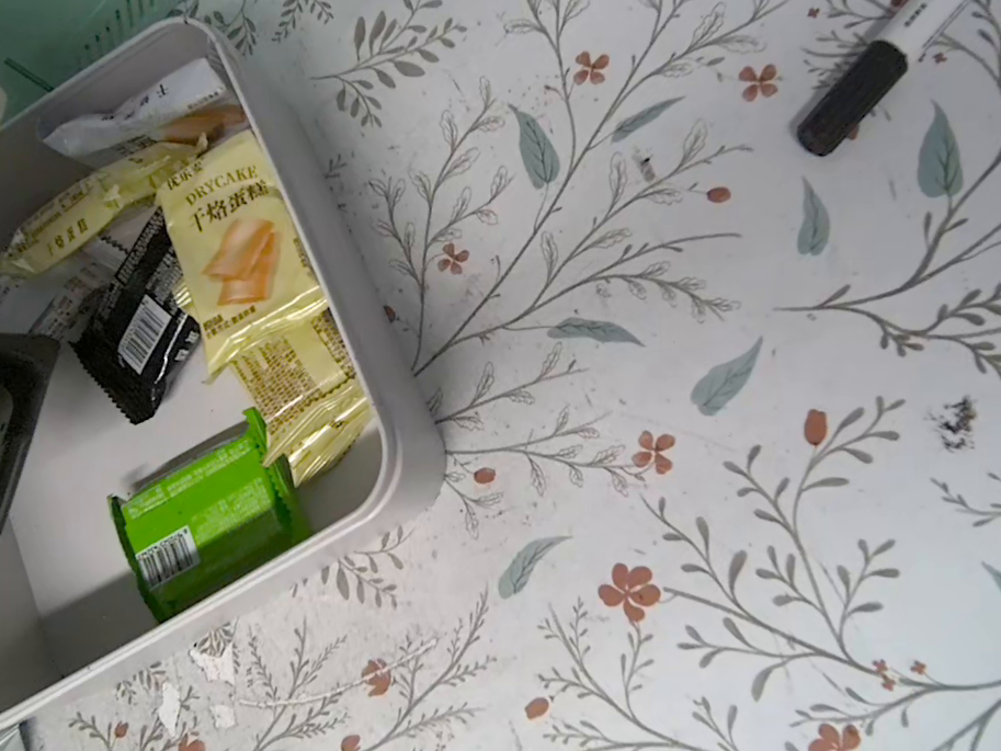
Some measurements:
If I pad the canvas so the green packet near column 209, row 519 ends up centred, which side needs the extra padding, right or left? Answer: left
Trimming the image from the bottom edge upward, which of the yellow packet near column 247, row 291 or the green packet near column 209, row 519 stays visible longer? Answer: the yellow packet
